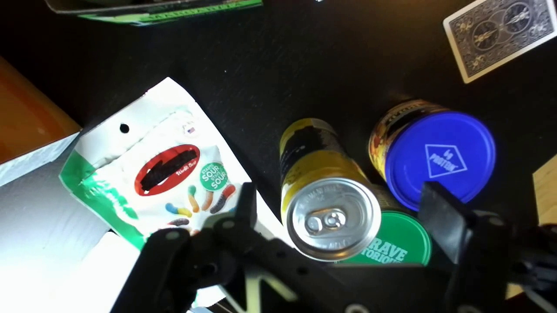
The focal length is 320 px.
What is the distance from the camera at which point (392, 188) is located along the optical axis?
258 millimetres

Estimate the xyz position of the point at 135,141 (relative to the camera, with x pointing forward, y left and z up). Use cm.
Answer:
(30.4, 13.9, 1.6)

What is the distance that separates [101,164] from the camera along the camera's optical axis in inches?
11.98

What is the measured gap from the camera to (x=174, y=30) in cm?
27.8

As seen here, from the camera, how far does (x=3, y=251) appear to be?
1.153 ft

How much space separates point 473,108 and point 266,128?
0.196m

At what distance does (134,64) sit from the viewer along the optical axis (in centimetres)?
28.8

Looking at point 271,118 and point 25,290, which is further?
point 25,290

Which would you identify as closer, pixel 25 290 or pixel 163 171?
pixel 163 171

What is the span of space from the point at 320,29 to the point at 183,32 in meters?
0.119

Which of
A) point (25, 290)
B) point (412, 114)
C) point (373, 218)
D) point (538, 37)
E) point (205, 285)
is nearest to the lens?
point (205, 285)

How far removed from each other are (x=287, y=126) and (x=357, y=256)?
13.6cm

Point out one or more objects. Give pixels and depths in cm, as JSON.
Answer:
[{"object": "candy bag", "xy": [174, 174], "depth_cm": 31.5}]

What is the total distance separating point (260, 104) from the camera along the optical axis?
30.1cm

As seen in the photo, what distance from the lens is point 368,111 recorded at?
0.303 metres

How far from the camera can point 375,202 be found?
0.604 feet

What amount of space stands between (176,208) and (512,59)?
0.345 metres

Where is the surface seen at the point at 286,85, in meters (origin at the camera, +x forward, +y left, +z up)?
(0.295, -0.005, 0.068)
